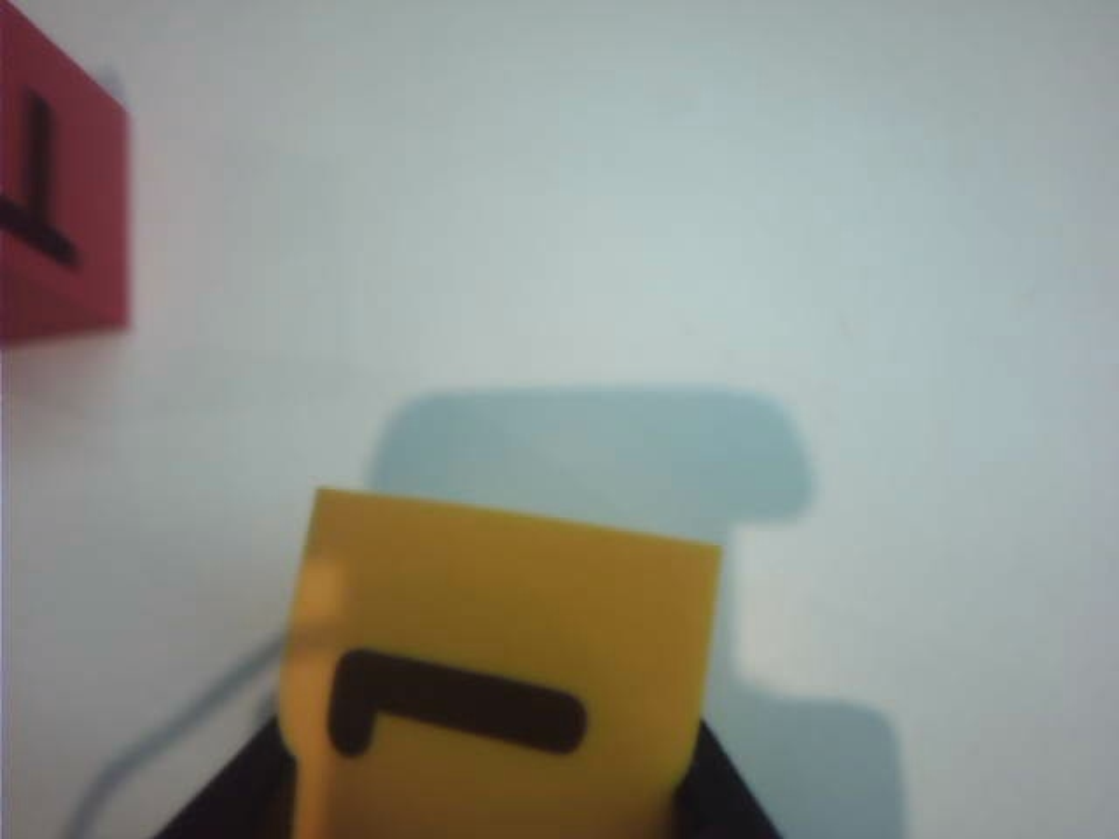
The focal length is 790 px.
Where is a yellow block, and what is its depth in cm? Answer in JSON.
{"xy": [492, 680], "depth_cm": 9.2}
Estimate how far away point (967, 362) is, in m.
0.15
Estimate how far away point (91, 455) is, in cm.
16.5
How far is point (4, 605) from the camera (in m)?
0.16
